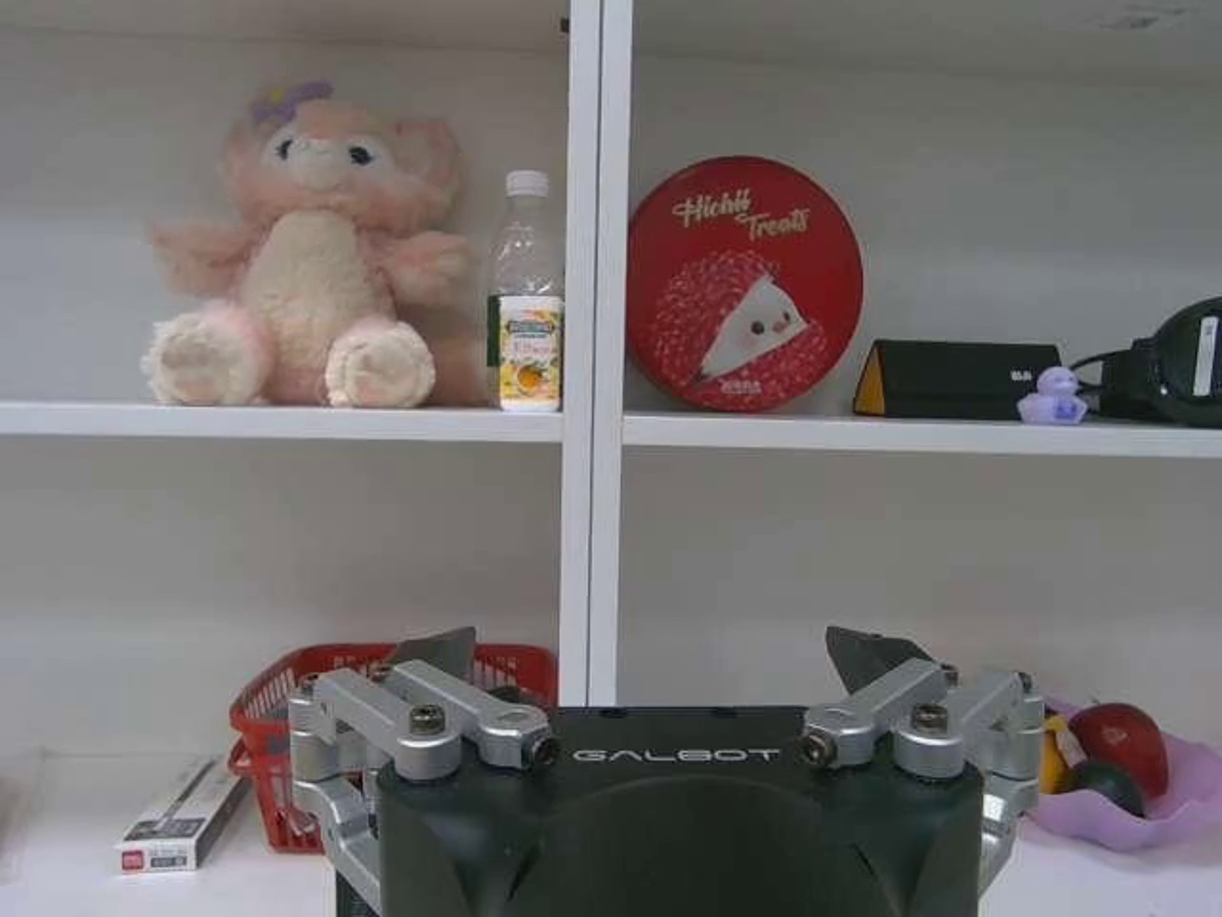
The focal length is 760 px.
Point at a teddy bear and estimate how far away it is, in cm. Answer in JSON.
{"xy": [333, 287], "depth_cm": 57.2}
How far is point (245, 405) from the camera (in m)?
0.520
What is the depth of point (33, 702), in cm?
71.3
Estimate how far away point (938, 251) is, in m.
0.721
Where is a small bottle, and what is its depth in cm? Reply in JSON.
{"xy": [527, 266], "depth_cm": 56.2}
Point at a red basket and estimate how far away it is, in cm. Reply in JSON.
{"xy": [503, 663], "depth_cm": 72.6}
